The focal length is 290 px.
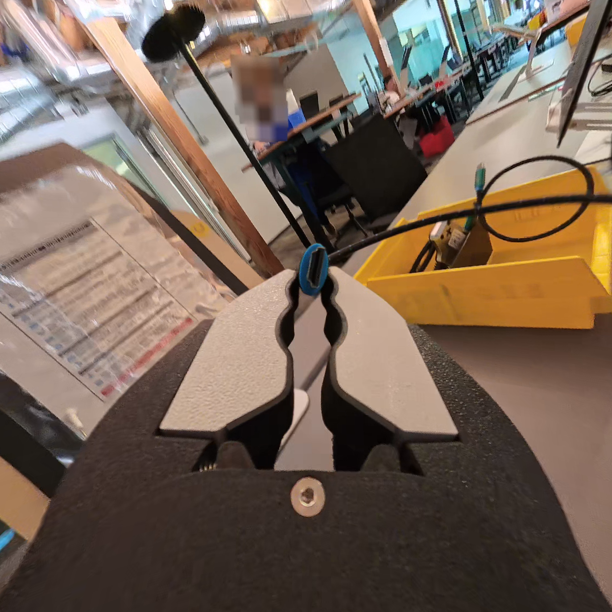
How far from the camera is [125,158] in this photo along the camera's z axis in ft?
11.924

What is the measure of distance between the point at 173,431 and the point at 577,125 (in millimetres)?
915

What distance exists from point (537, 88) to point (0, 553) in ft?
13.950

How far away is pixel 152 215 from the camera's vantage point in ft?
1.261

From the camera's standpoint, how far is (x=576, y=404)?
10.39 inches

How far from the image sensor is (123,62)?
2.388 m

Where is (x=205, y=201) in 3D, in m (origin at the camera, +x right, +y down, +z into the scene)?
(-1.608, -1.685, 4.606)

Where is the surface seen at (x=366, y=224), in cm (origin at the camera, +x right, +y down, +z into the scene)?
(69.6, -96.1, 332.6)

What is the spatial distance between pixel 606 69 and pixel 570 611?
1.713 metres

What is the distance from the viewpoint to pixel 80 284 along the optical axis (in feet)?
1.084

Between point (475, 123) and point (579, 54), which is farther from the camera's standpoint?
point (475, 123)

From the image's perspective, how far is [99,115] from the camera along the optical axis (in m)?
3.356

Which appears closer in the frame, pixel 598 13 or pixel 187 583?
pixel 187 583

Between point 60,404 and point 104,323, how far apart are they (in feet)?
0.284

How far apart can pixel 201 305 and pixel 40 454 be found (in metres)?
0.202

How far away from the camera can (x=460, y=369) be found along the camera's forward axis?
79 mm

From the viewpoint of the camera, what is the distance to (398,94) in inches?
163.11

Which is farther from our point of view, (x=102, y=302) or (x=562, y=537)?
(x=102, y=302)

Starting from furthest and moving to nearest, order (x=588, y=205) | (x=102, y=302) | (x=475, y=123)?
(x=475, y=123) > (x=588, y=205) > (x=102, y=302)

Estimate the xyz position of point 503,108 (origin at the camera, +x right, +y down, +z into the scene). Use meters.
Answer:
(0.985, -0.993, 1.389)

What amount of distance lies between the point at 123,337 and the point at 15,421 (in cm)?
10.9

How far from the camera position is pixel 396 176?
1.435 m

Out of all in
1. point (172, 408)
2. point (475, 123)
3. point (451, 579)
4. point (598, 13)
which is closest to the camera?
point (451, 579)
